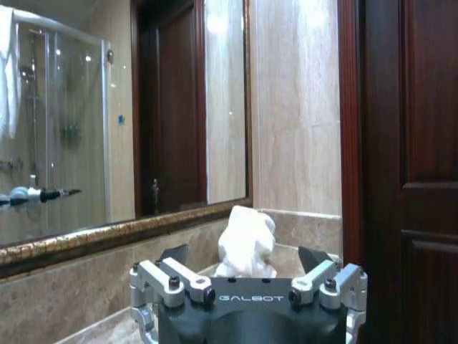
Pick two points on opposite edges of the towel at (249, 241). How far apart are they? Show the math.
Physical size ≈ 19.1 cm
Edges: (218, 240), (274, 242)
Apparent size = √((274 - 218)² + (242 - 240)²) = 56 px
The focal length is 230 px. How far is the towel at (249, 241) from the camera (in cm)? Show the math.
Depth = focal length × physical size / apparent size = 230 × 19.1 / 56 = 78.4 cm
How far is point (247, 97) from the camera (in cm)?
105.4
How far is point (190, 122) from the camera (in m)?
1.55
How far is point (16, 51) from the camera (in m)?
1.55
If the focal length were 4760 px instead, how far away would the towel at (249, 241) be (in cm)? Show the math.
Depth = focal length × physical size / apparent size = 4760 × 19.1 / 56 = 1623.5 cm
